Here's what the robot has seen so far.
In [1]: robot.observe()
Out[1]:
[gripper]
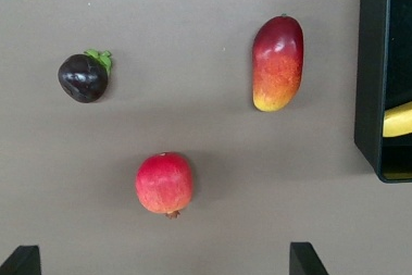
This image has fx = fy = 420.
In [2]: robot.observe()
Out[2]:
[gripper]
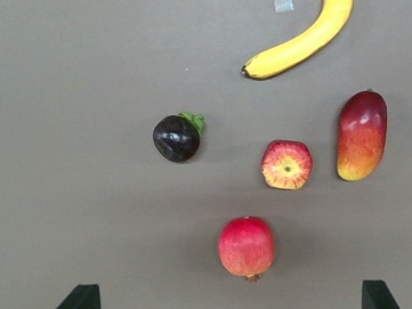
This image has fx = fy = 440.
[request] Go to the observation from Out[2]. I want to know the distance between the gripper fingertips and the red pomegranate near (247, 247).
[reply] Approx. 0.418 m
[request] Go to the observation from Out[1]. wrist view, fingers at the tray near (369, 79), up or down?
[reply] Up
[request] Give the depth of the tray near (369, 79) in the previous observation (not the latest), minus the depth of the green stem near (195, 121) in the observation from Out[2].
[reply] -0.080 m
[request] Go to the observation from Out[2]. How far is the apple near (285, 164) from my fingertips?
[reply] Approx. 0.408 m
